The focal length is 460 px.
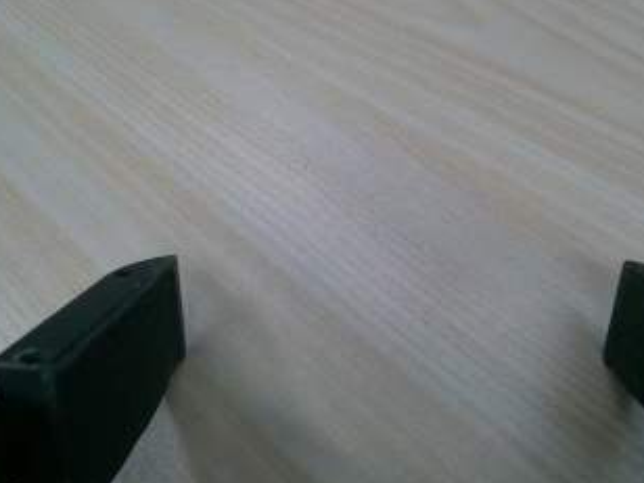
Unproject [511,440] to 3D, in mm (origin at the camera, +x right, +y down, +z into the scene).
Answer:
(38, 40, 89)

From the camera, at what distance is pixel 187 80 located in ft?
0.454

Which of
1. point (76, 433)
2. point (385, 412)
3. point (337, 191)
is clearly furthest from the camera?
point (337, 191)

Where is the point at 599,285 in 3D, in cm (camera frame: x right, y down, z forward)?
(6.5, 1.0, 10.2)

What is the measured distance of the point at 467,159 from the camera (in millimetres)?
120

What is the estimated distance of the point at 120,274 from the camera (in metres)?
0.076

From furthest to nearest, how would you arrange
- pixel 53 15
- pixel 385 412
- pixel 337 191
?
pixel 53 15 → pixel 337 191 → pixel 385 412

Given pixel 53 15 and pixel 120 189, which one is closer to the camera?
pixel 120 189

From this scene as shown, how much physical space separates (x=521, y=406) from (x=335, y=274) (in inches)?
1.92

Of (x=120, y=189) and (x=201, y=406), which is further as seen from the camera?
(x=120, y=189)

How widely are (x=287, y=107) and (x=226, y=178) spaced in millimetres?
29

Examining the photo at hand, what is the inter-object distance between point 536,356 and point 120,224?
0.103 m

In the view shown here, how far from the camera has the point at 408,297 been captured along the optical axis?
10.3 centimetres

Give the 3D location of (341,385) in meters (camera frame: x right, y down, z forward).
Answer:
(0.004, 0.030, 0.096)

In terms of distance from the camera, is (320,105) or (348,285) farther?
(320,105)

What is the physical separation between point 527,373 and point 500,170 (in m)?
0.053

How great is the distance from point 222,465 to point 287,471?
1.3 cm

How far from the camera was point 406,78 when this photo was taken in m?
0.135

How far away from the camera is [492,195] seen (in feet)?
0.377

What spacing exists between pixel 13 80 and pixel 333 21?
0.328 ft

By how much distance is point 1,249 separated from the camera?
0.115m

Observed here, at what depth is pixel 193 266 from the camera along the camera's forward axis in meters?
0.110

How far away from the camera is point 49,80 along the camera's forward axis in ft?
0.464
